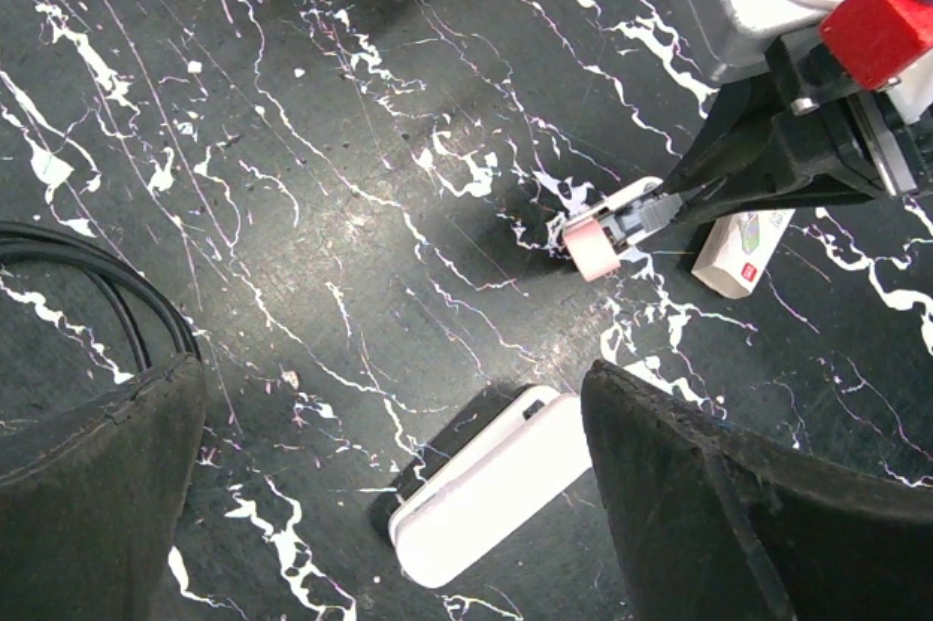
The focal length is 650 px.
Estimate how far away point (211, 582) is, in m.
0.286
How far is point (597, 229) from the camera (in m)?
0.257
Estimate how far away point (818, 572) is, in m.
0.065
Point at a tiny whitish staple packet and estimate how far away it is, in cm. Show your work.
Position in the image: (745, 236)
Edge pixels: (713, 229), (769, 258)
Size in the image = √((769 − 713)² + (258 − 229)²) = 63 px
Physical size ≈ 3.1 cm
Distance = focal length × physical size ÷ size in the image = 650 × 3.1 ÷ 63 = 32.0 cm
